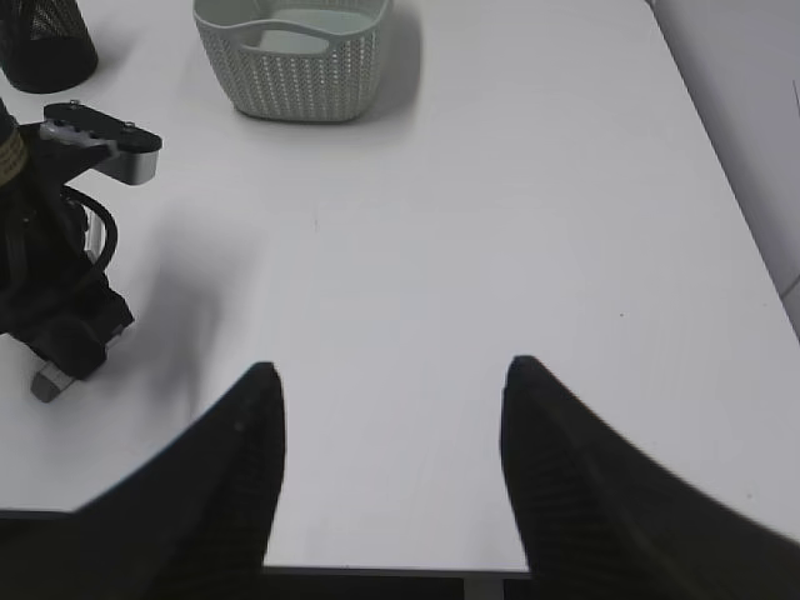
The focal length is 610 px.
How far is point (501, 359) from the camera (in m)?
0.38
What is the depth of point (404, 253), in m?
0.43
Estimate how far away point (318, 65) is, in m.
0.46
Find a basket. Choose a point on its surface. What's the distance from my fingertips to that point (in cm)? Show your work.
Where the fingertips would meet: at (396, 405), depth ≈ 12.1 cm
Basket: at (290, 59), depth ≈ 46.0 cm
Ahead = object depth - fingertip depth = 46.0 - 12.1 = 33.9 cm
Right of the fingertips ≈ -8.3 cm
Down from the fingertips ≈ -18.8 cm
Total distance = √(ahead² + right² + down²) = √(33.9² + (-8.3)² + (-18.8)²) = 39.6 cm
